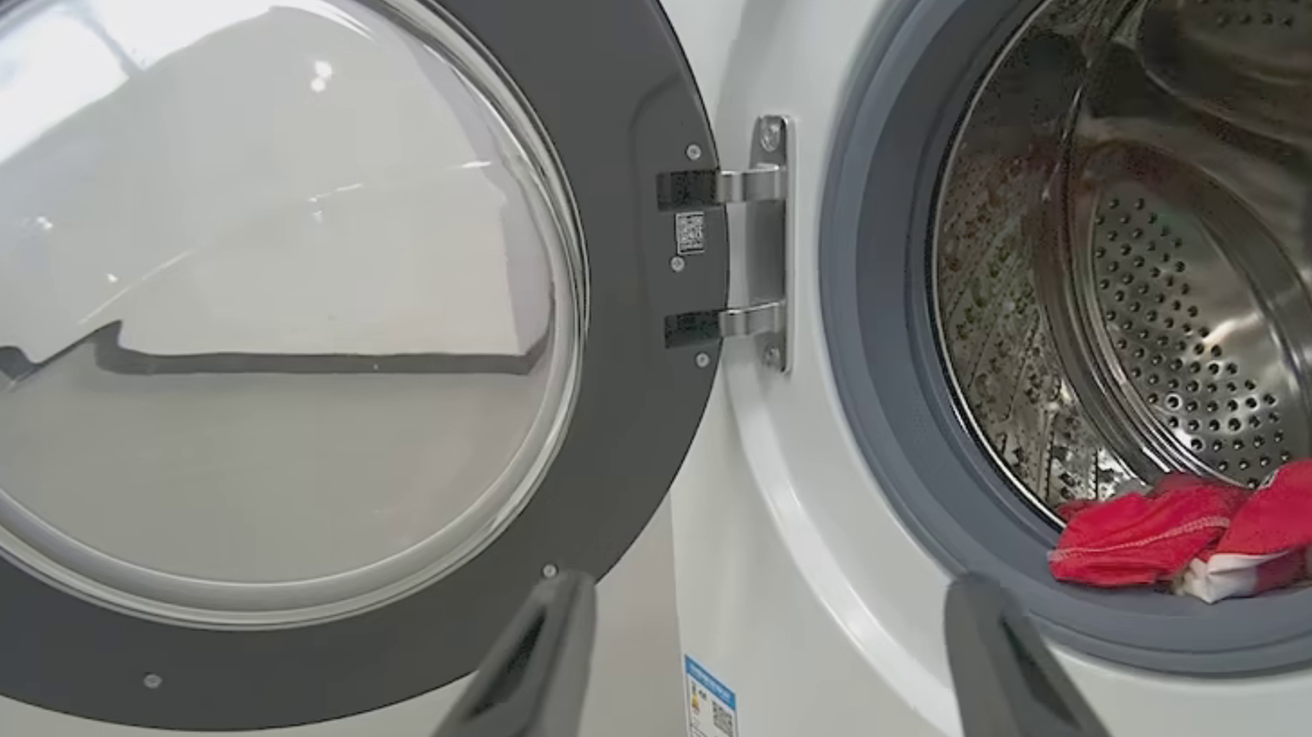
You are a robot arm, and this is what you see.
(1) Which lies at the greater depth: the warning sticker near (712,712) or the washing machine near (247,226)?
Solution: The warning sticker.
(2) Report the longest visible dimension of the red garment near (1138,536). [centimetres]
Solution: 9.5 cm.
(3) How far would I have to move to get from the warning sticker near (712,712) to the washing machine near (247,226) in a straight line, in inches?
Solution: 19.2 in.
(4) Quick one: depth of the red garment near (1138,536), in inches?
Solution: 17.5 in.
